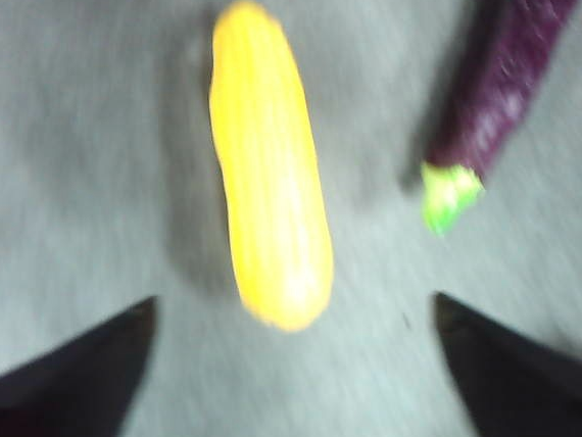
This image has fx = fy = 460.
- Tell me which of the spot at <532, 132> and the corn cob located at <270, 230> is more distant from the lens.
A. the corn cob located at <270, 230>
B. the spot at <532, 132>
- B. the spot at <532, 132>
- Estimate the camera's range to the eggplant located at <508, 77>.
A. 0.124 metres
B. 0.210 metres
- B. 0.210 metres
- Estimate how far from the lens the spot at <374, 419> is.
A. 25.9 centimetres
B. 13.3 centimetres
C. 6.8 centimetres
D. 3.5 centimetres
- A. 25.9 centimetres
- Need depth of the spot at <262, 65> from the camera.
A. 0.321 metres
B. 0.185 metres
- B. 0.185 metres
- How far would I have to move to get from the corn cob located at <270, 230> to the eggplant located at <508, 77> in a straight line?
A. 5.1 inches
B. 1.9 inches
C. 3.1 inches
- A. 5.1 inches
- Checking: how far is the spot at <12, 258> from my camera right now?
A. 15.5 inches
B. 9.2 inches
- B. 9.2 inches
